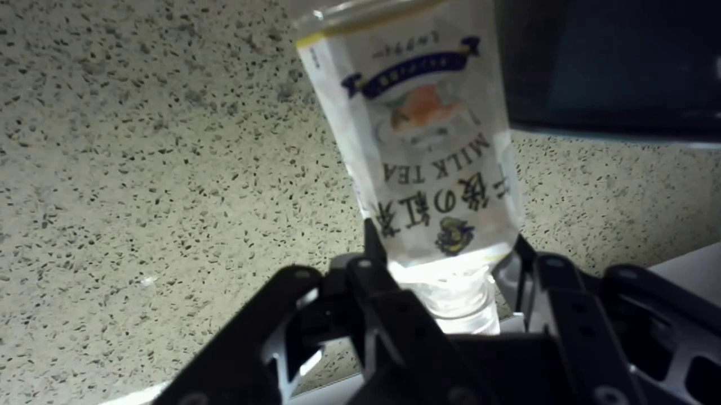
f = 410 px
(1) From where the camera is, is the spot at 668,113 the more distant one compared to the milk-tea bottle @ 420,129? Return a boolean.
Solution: False
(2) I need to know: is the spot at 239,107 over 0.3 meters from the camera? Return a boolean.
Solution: False
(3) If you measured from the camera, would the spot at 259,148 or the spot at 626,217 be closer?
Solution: spot at 259,148
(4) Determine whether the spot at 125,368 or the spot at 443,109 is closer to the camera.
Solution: spot at 443,109
